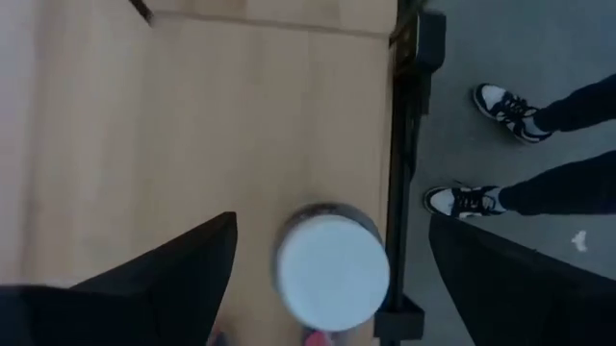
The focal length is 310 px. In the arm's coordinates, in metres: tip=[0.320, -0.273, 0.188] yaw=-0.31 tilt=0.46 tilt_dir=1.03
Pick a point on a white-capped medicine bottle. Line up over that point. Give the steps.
White-capped medicine bottle: at (333, 271)
Going straight down, the gripper lands at: (323, 225)
Gap right in the picture ≈ 0.005 m
Gap up in the picture ≈ -0.022 m
Picture right, in the arm's axes = (cos(yaw), sin(yaw)) = (cos(-0.31), sin(-0.31)) = (0.952, -0.305)
Picture up, in the arm's axes = (-sin(yaw), cos(yaw)) = (0.305, 0.952)
Move = gap right × picture right + gap up × picture up = 0.005 × (0.952, -0.305) + (-0.022) × (0.305, 0.952) = (-0.002, -0.022) m
New position = tip + move = (0.320, -0.273) + (-0.002, -0.022) = (0.318, -0.295) m
Distance to move = √((-0.002)² + (-0.022)²) = 0.022 m
Lined up already (within 0.02 m)? 0.022 ≥ 0.02, so no
